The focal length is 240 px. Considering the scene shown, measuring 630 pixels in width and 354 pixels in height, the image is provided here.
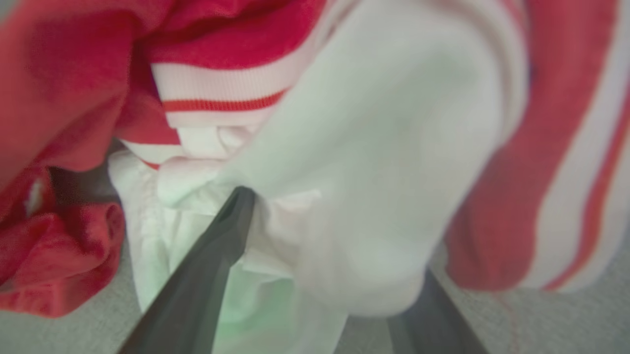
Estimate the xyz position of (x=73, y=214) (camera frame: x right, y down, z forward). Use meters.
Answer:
(-0.104, 0.019, 0.100)

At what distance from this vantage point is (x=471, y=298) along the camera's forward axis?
0.341 ft

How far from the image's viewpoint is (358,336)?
0.106 meters

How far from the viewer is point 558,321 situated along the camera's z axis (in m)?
0.103

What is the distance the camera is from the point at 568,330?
0.336ft

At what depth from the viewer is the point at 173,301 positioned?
0.055 m

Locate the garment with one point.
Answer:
(394, 147)

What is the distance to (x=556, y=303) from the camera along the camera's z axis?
10.3 cm

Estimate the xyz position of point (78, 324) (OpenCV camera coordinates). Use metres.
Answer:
(-0.125, 0.083, 0.120)

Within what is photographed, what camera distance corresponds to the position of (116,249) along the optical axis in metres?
0.112

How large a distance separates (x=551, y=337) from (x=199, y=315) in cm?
15.2

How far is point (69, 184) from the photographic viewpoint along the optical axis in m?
0.110
